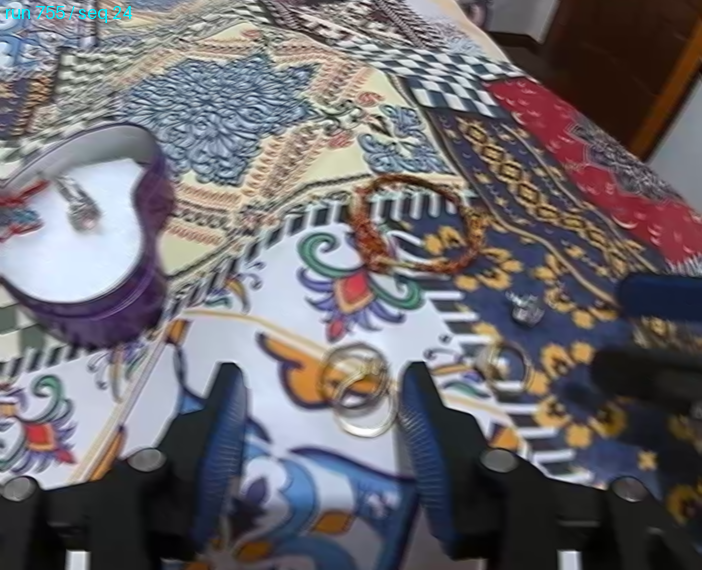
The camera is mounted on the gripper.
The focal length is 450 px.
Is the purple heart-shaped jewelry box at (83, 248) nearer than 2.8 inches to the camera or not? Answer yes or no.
No
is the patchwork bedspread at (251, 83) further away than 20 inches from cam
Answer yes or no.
No
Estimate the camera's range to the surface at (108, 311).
Approximately 5.9 inches.
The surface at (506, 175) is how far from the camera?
That's 9.6 inches.
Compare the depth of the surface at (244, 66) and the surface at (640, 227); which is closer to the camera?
The surface at (640, 227).
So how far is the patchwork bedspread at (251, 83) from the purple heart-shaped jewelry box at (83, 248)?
Roughly 6.0 inches.
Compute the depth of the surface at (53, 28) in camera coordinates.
Roughly 13.2 inches.
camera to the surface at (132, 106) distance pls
It's about 9.1 inches away.
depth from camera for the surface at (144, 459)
2.9 inches or so.
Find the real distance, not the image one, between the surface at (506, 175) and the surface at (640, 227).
Around 3.7 inches.
